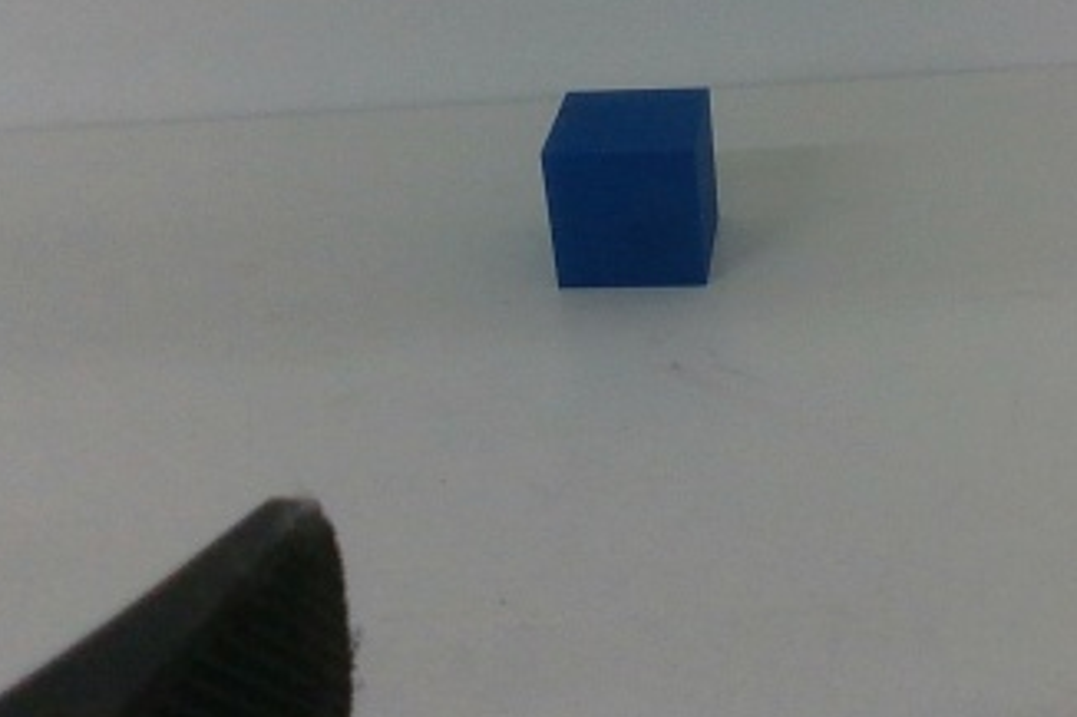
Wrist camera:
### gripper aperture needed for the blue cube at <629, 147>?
approximately 0.054 m

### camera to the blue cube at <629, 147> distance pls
approximately 0.471 m

